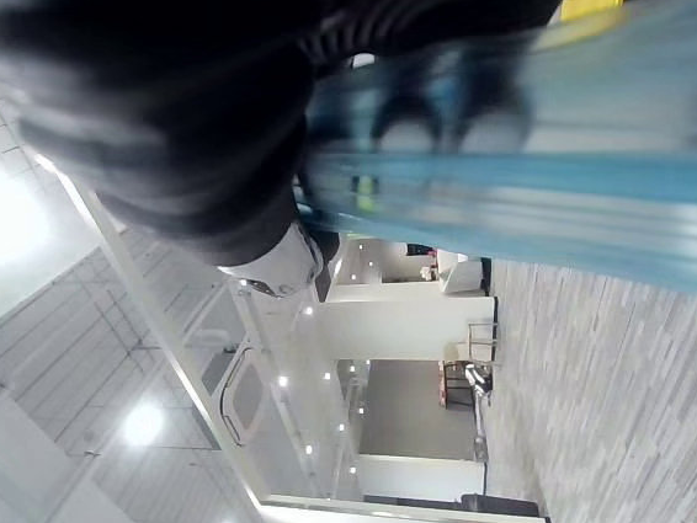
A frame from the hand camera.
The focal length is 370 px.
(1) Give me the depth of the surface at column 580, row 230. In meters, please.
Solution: ~0.10 m
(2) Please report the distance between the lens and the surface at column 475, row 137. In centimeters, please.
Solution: ~8 cm
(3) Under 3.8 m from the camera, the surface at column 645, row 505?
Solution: Yes
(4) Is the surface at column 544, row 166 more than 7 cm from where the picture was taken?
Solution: Yes
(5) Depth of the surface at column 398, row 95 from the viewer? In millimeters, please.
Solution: ~64 mm
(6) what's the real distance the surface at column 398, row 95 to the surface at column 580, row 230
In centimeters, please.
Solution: ~7 cm
